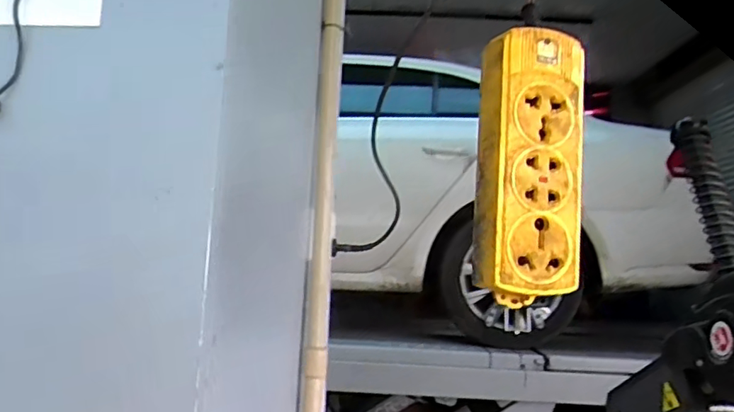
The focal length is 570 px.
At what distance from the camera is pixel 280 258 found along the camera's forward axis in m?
0.845

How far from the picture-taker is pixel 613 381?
205.8 cm

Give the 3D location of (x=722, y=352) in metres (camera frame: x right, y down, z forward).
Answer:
(0.549, 0.227, 0.882)

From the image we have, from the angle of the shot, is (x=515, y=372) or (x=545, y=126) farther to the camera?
(x=515, y=372)

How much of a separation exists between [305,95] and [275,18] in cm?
12.1

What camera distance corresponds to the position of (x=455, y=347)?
247.1cm

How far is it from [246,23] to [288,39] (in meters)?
0.063

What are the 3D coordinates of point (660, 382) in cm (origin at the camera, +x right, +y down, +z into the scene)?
(54.8, 33.0, 106.5)

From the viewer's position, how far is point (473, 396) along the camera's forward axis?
2.474 meters

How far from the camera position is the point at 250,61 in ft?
2.794

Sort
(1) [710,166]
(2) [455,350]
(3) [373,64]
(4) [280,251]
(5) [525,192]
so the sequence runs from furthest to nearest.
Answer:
(2) [455,350]
(3) [373,64]
(1) [710,166]
(4) [280,251]
(5) [525,192]

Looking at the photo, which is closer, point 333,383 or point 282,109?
point 282,109

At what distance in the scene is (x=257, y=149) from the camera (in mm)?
857

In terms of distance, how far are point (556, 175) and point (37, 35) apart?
0.385 meters

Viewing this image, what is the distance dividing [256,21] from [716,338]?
2.853 ft

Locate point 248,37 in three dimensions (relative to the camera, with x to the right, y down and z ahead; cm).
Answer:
(-17.6, -25.1, 84.7)

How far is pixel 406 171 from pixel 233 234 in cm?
140.0

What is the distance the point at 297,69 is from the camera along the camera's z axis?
34.10 inches

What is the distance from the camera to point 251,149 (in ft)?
2.804

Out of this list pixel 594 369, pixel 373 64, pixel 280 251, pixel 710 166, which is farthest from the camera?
pixel 594 369

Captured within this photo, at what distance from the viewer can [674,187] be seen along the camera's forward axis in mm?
2030

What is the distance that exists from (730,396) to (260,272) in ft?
2.507

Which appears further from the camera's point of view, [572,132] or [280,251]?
[280,251]
